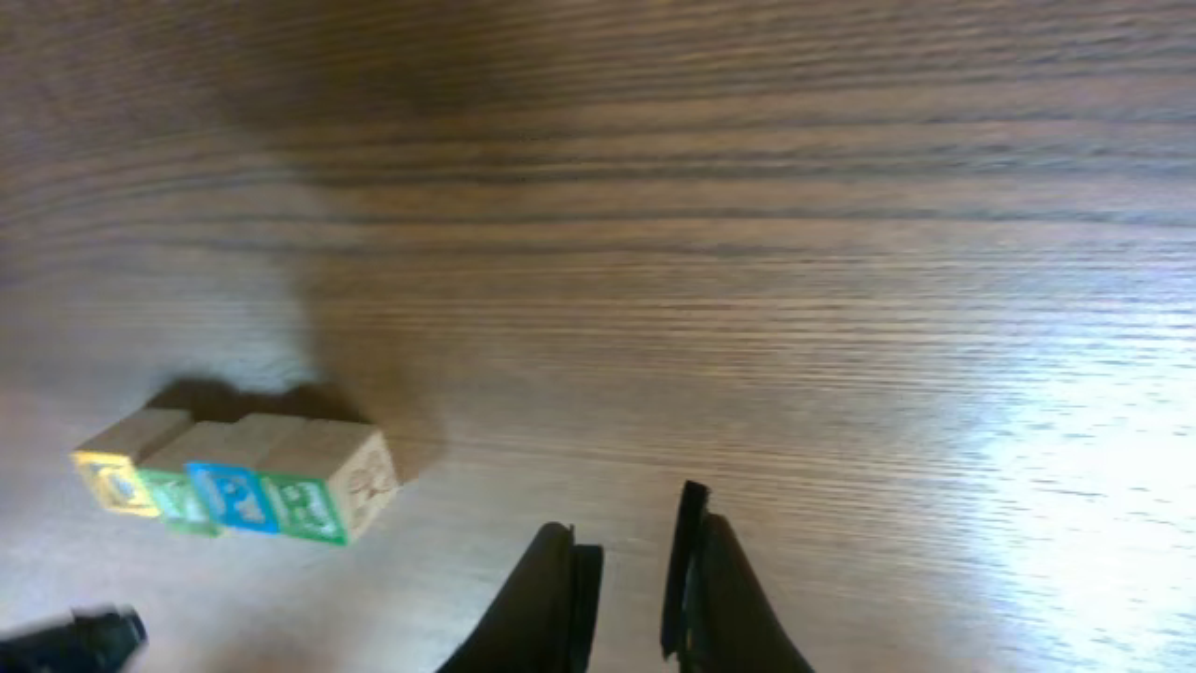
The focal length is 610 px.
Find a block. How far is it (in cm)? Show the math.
Pixel: (109, 455)
Edge pixels: (107, 507), (143, 410)
Span in the image = √((143 - 107)² + (507 - 410)²) = 103 px
Real span ≈ 3.9 cm
Distance from the camera = focal length · real span / span in the image = 610 · 3.9 / 103 = 23.1 cm
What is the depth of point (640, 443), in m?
0.19
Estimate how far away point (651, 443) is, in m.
0.19
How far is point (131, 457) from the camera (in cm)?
22.4
